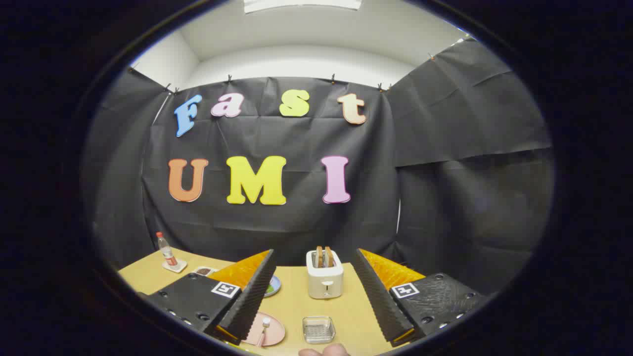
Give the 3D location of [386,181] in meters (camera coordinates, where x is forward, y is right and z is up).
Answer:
(0.902, 0.392, 0.001)

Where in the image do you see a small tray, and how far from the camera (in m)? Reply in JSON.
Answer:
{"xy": [203, 271], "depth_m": 0.451}

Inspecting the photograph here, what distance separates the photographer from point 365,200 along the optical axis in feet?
3.004

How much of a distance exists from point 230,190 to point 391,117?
1.186 meters

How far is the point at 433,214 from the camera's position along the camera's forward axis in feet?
2.027

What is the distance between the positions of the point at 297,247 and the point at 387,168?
29.48 inches

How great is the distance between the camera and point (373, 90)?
1075 mm

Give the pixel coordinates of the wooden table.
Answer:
(296,301)

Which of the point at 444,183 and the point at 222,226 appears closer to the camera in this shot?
the point at 444,183

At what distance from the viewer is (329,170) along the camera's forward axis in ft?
3.019

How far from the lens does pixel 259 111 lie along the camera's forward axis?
921mm

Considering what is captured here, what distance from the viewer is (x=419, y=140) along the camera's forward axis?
724mm

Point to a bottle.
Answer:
[167,251]

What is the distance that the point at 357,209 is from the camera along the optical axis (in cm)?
91.0

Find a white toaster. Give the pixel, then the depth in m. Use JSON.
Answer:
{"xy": [324, 280], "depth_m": 0.406}

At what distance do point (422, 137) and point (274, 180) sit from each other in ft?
2.847

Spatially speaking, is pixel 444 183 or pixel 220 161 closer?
pixel 444 183

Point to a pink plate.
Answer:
(273, 330)

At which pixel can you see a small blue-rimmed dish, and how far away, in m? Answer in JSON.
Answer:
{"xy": [273, 286], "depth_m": 0.489}

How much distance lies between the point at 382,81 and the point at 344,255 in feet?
5.677

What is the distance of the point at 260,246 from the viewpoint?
0.778 metres

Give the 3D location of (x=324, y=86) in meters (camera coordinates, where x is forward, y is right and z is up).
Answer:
(1.073, 0.025, 0.885)

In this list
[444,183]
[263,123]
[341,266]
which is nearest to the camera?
[341,266]
